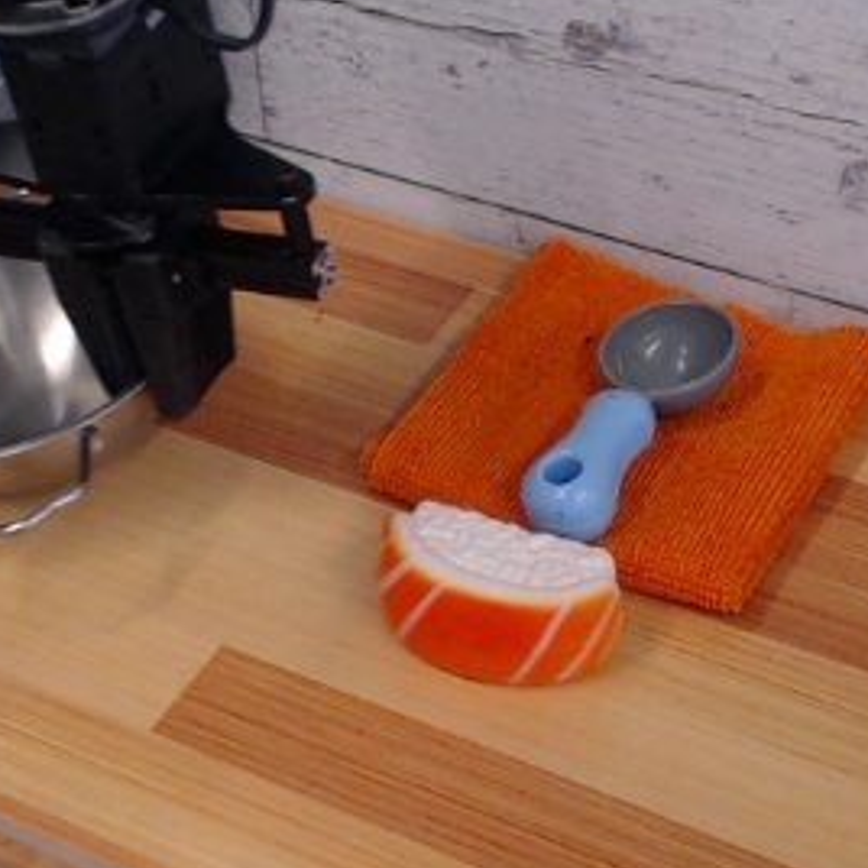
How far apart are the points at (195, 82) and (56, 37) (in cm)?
5.0
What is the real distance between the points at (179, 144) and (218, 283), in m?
0.033
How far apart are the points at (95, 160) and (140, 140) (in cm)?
1.1
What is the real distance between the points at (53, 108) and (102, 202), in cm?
2.3
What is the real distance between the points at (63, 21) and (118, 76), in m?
0.018
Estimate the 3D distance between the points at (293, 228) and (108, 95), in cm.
4.9
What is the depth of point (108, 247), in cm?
46.4
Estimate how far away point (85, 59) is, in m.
0.417
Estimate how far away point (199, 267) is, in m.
0.457
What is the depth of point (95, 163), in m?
0.437
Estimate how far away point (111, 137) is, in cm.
43.0
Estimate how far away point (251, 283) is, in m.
0.454
